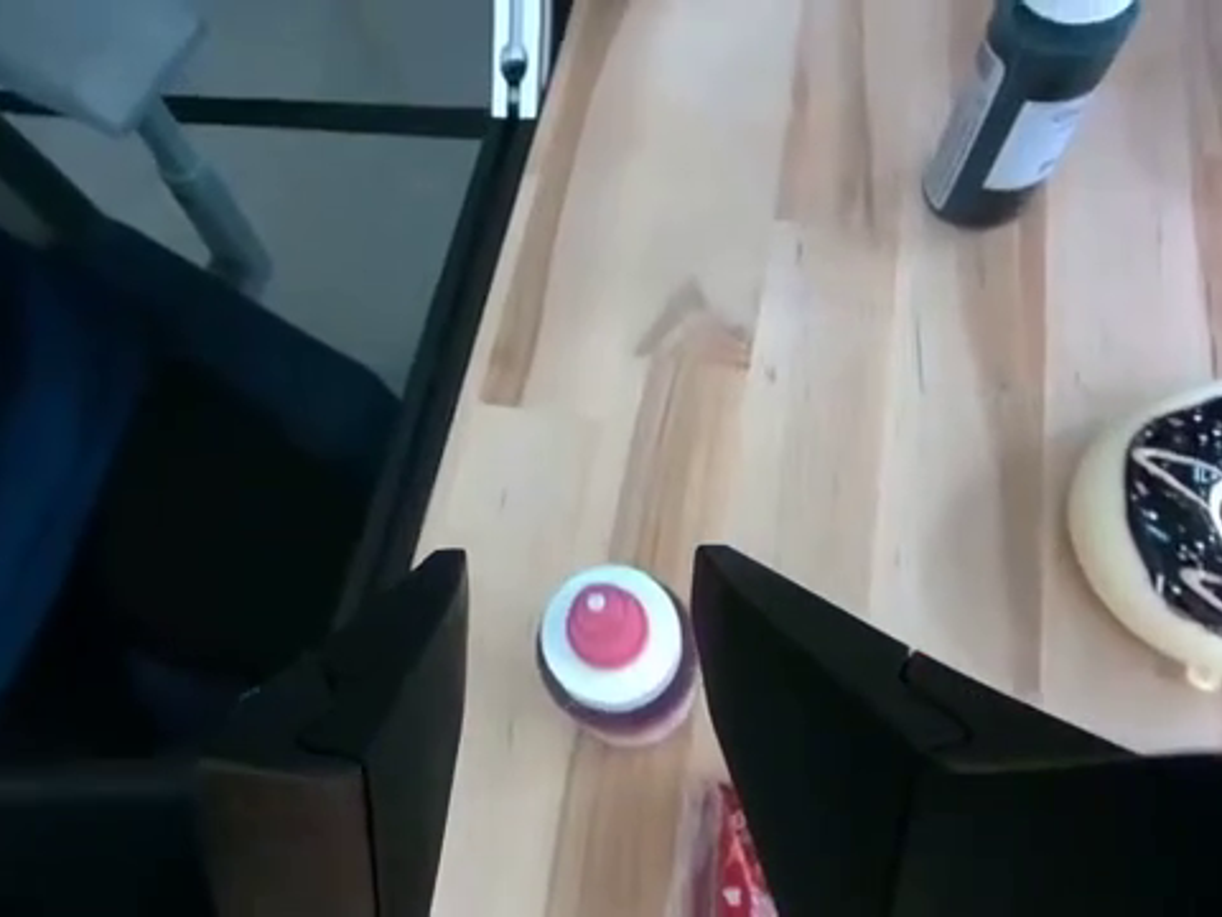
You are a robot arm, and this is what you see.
In the camera's view, which way would the pink cap at (607, 625) need to slide to line up with the small bottle at (1052, 42): right or left?
right
Does a band rising from the image's bottom edge touch the pink cap at (607, 625) before it touches the small bottle at (1052, 42)?
yes
Reading the photo as a north-up map, which of the pink cap at (607, 625) or the small bottle at (1052, 42) would you reach first when walking in from its northern edge?
the small bottle
After releasing the small bottle at (1052, 42), which way in the camera image should the wrist move to get to the pink cap at (607, 625), right or left?
left
